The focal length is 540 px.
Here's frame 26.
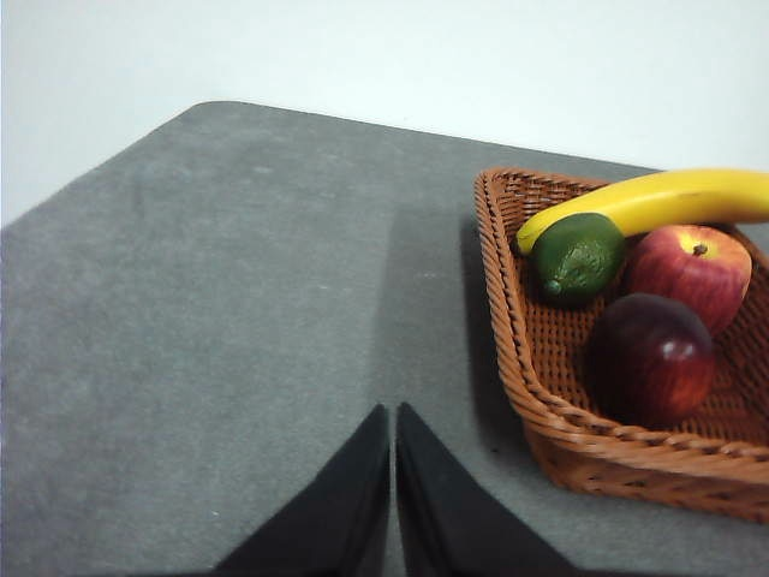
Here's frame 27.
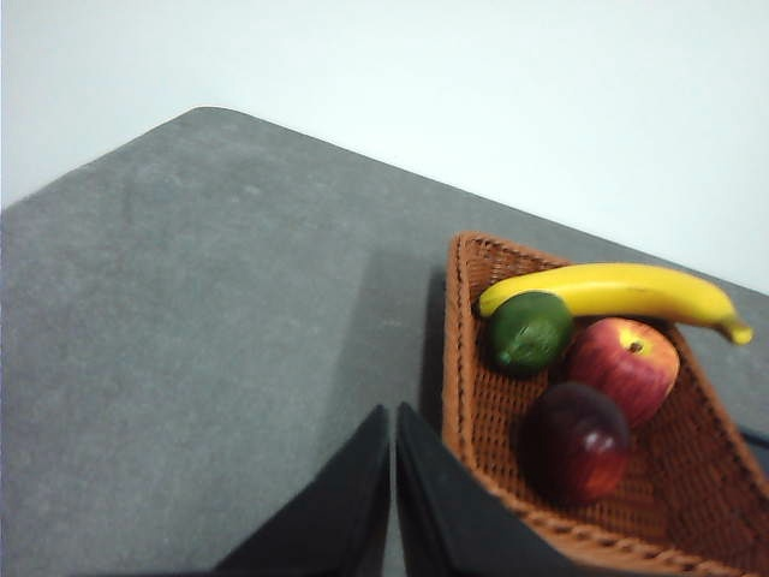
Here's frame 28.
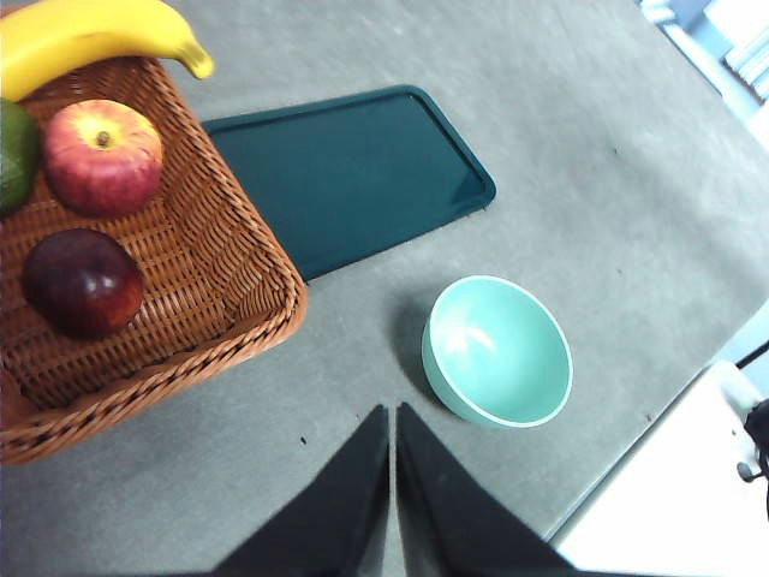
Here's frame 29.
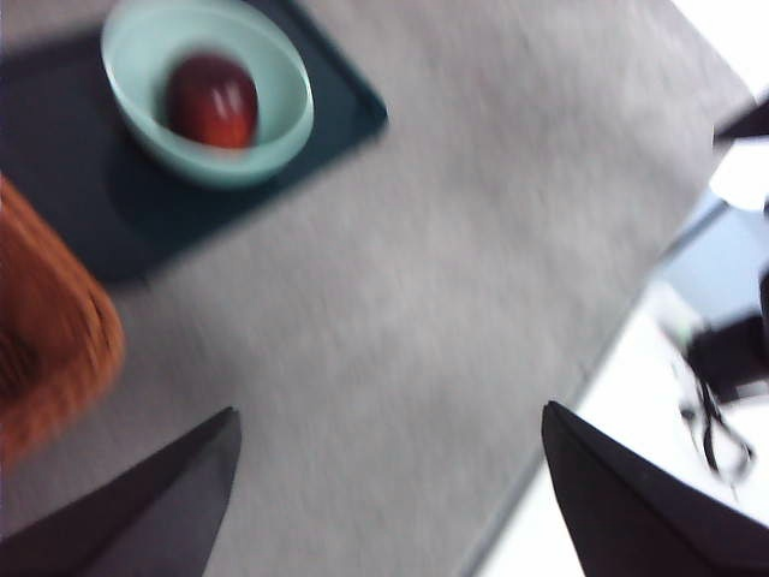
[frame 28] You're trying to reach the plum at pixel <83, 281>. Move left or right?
left

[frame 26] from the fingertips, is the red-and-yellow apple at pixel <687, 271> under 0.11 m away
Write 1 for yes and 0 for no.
0

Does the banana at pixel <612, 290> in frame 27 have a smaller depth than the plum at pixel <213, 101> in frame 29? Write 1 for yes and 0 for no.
0

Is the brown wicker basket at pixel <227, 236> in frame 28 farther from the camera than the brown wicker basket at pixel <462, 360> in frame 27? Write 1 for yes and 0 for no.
1

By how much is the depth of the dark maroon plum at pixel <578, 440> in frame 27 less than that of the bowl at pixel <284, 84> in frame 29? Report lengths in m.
0.091 m

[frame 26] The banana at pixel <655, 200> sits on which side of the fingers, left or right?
right

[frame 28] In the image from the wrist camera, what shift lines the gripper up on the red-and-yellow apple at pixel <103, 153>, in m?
left 0.176 m and up 0.032 m

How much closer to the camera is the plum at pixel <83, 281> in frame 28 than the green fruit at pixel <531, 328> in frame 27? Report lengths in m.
0.084 m

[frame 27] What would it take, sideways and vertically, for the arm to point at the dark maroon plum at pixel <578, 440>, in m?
right 0.099 m and down 0.109 m

